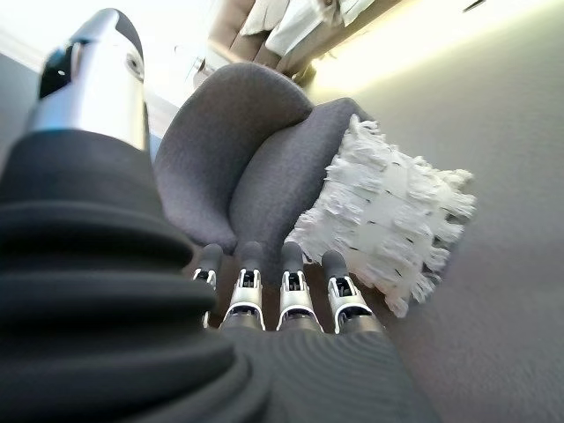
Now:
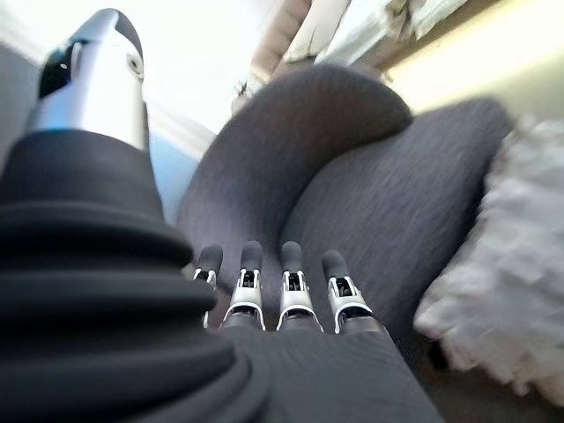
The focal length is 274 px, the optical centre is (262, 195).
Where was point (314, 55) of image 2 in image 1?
[268, 31]
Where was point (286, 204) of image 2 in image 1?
[234, 174]
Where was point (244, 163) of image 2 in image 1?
[197, 142]
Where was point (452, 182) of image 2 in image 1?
[318, 159]
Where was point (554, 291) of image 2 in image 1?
[351, 220]
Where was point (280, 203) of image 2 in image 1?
[229, 174]
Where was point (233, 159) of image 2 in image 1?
[187, 139]
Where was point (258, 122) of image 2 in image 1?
[206, 108]
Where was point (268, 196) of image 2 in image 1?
[218, 168]
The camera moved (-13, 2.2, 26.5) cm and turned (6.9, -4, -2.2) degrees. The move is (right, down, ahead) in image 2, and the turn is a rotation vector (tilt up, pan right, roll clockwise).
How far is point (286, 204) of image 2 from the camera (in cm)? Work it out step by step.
Same point in image 1: (234, 174)
Lens distortion: small
Without the rotation = (234, 174) rotated by (-6.9, 4, 2.2) degrees = (253, 206)
Parallax in x = 253 - 286 = -33 px
Pixels from centre = 253 - 262 = -9 px
Depth = (focal length · move right - pixels from centre · move ahead) / parallax = (274 · (-13) - (-9) · 26.5) / (-33) = (-3562 - (-238.5)) / (-33) = -3323.5 / (-33) = 100.7 cm
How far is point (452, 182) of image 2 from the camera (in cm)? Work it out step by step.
Same point in image 1: (318, 159)
Lens distortion: too large to triangulate
Estimated depth ≈ 51.6 cm
